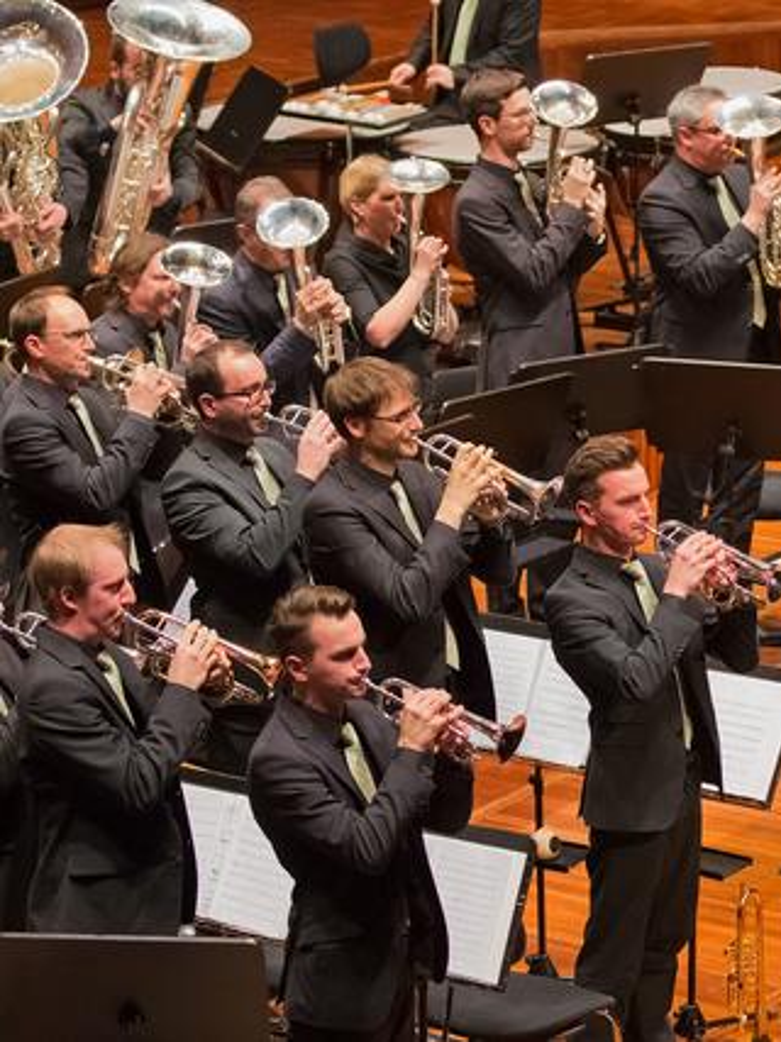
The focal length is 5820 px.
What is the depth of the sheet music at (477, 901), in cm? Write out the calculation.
Opposite edges: (477, 841), (477, 984)
Real span ≈ 25.4 cm
Span in pixels = 984 - 841 = 143 px
Depth = focal length × real span / span in pixels = 5820 × 25.4 / 143 = 1033.8 cm
